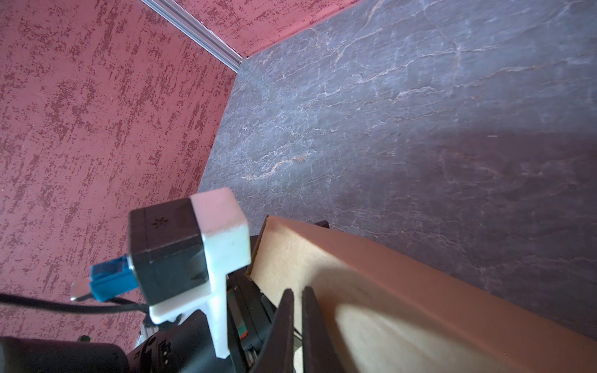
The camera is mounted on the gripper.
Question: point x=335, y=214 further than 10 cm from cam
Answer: Yes

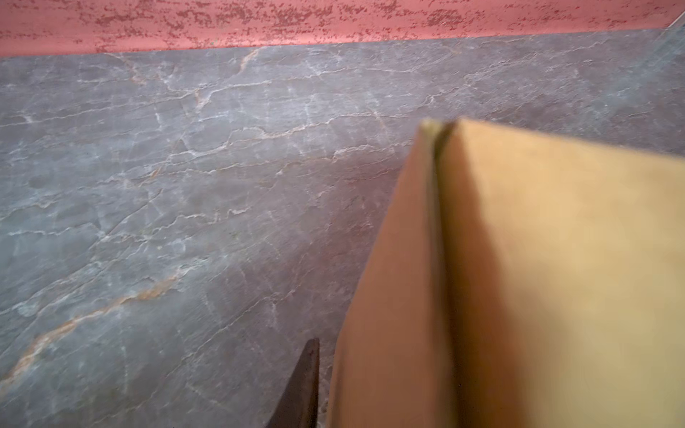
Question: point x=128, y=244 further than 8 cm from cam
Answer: Yes

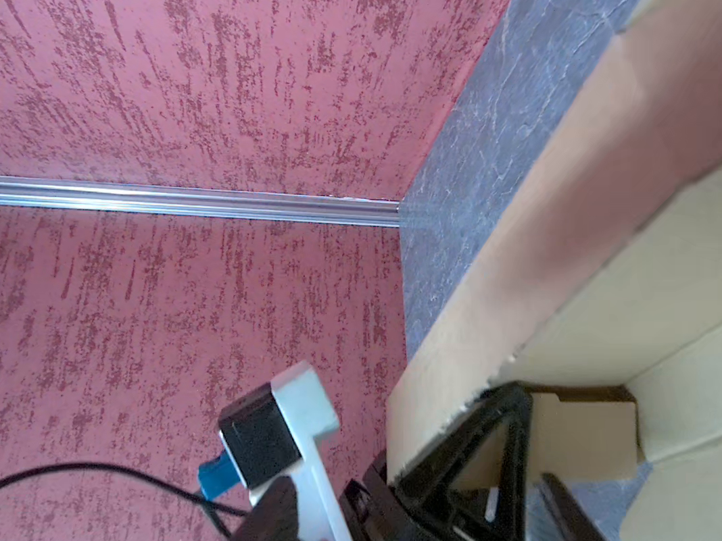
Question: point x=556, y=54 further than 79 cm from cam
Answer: No

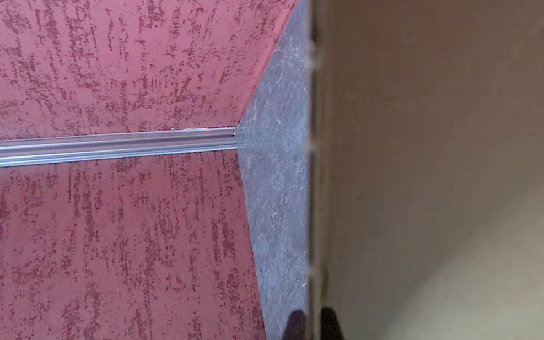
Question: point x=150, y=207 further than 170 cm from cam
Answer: No

